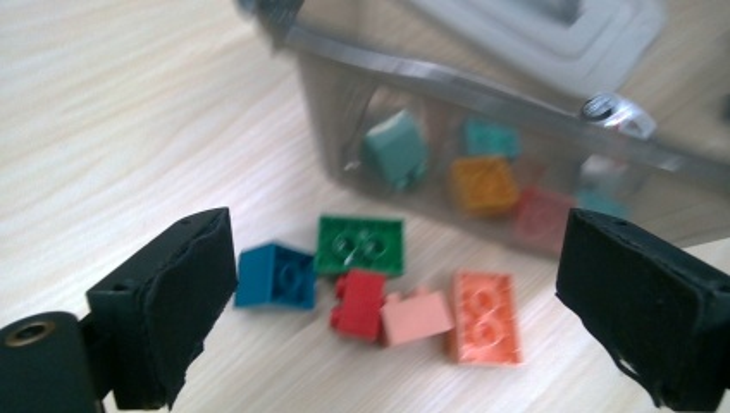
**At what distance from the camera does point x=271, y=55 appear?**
28.6 cm

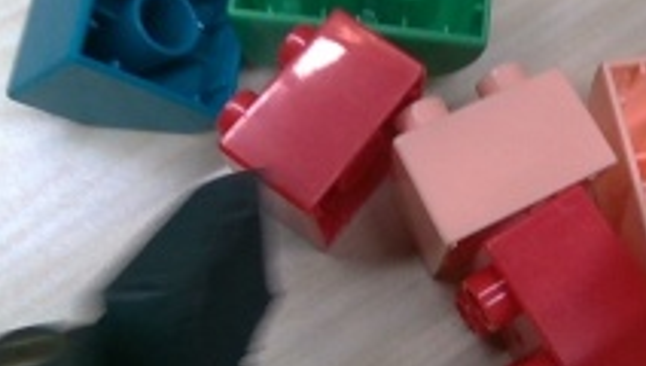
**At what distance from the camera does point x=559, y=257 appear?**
9.9 cm

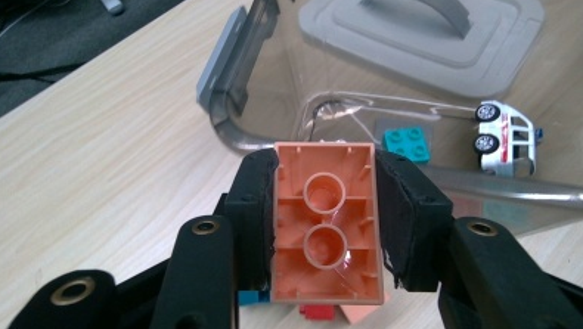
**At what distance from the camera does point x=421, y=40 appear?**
33.7 cm

